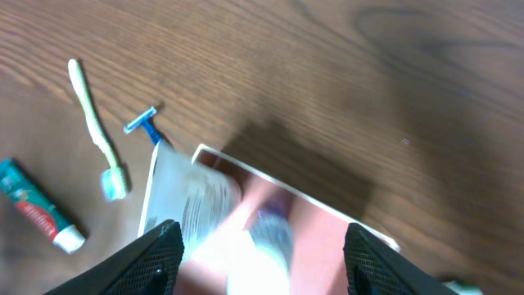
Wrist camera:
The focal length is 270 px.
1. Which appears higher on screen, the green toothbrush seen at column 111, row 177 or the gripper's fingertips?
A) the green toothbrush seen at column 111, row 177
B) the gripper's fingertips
A
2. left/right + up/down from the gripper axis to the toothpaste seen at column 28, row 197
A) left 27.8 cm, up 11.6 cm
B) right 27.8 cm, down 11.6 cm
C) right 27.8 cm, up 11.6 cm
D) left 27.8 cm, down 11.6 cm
D
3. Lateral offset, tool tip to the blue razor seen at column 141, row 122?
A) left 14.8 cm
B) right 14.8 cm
A
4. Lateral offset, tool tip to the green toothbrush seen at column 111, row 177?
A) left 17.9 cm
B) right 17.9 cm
A
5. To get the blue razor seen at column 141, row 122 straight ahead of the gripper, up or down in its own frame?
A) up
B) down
B
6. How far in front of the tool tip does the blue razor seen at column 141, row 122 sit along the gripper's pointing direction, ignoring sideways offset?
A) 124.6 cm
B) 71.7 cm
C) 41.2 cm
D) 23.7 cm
D
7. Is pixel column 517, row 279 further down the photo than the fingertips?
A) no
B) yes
B
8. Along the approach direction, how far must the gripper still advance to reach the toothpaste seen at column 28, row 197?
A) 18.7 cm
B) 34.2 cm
A
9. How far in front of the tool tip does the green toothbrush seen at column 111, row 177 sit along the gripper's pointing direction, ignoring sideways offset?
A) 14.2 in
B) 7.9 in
B
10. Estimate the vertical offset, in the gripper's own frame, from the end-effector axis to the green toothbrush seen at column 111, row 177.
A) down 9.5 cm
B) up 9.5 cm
A
